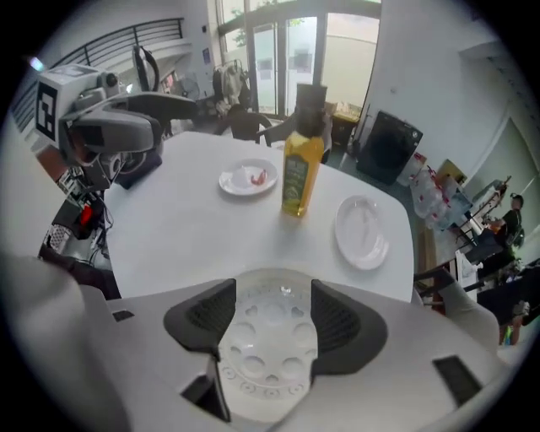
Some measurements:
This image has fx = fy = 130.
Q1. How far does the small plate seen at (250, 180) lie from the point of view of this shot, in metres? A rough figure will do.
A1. about 0.4 m

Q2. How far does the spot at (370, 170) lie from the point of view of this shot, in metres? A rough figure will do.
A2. about 1.7 m

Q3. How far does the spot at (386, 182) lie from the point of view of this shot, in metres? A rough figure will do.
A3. about 1.6 m

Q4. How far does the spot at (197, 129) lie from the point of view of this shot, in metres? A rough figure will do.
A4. about 3.5 m

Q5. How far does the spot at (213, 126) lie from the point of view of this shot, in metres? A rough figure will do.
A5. about 3.5 m

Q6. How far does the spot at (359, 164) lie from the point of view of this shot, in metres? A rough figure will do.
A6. about 1.8 m

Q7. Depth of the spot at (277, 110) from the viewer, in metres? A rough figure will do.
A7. about 3.0 m

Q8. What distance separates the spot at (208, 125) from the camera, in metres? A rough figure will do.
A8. about 3.6 m

